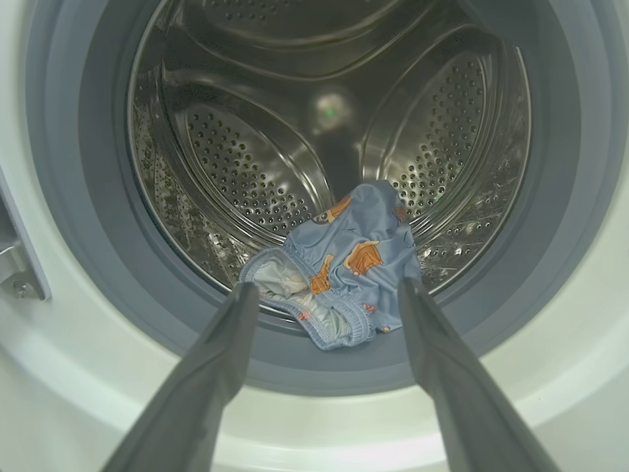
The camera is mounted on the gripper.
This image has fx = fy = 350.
Check which of pixel (x=625, y=389) and pixel (x=287, y=20) is farther from the camera.
=> Pixel (x=287, y=20).
How far away from the viewer does pixel (x=416, y=186) sit? Roughly is fine.
=> Roughly 538 millimeters.
What distance is pixel (x=115, y=386) from the camera at? Roughly is fine.
=> Roughly 276 millimeters.
How far is pixel (x=56, y=388) located from pixel (x=287, y=20)? Roughly is fine.
=> Roughly 480 millimeters.
Let me know the depth of pixel (x=594, y=104). Roughly is fine.
=> Roughly 175 millimeters.
